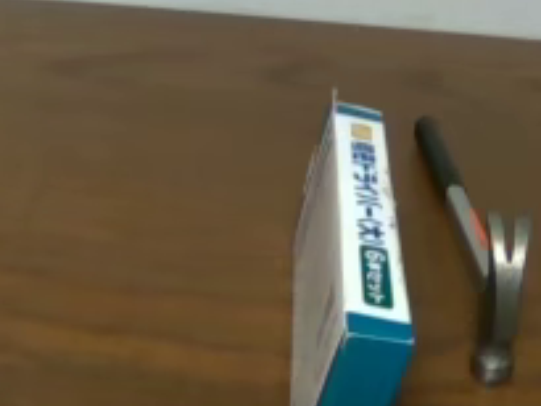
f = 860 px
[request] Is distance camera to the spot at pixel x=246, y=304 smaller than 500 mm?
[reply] Yes
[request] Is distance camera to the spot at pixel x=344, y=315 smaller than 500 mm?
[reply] Yes
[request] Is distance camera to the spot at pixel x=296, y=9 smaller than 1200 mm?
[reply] Yes
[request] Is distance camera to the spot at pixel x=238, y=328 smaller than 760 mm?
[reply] Yes
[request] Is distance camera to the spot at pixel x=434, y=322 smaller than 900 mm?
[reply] Yes
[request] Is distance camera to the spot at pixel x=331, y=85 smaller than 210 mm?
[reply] No
